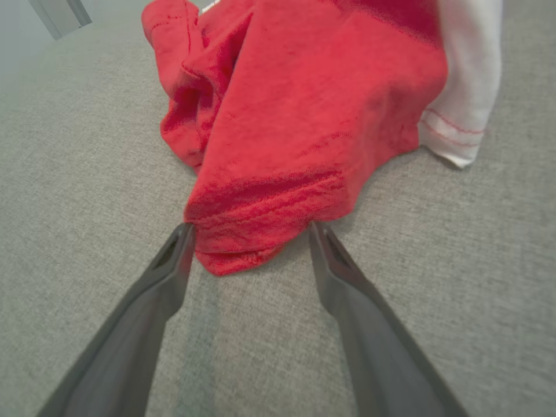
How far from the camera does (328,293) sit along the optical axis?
8.7 cm

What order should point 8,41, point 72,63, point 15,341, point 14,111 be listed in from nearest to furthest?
point 15,341 → point 14,111 → point 72,63 → point 8,41

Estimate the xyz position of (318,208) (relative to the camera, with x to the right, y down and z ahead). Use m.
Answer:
(0.014, 0.000, 0.101)

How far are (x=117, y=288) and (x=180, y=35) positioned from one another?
0.402 feet

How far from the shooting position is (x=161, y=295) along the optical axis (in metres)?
0.074

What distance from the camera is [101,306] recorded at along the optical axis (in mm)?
117

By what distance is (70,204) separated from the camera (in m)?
0.154

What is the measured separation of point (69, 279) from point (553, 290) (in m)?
0.191

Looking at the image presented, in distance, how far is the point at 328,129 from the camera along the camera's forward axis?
0.094 meters

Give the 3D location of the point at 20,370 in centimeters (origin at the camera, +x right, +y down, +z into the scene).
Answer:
(-11.4, 7.3, 11.0)

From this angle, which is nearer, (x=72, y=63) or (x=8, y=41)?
(x=72, y=63)

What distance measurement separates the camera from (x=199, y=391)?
95 millimetres

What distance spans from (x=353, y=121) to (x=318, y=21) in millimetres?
38

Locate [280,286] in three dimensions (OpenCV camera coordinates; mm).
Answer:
(1, 29, 109)

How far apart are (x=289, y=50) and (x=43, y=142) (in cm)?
21.6

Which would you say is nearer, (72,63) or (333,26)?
(333,26)

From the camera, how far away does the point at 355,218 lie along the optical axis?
119 millimetres

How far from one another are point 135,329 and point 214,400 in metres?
0.049

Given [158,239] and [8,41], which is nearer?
[158,239]

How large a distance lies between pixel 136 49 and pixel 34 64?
0.190 m

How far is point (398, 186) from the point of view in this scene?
0.409ft

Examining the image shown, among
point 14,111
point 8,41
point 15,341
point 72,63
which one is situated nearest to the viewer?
point 15,341

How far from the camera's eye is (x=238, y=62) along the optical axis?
93mm
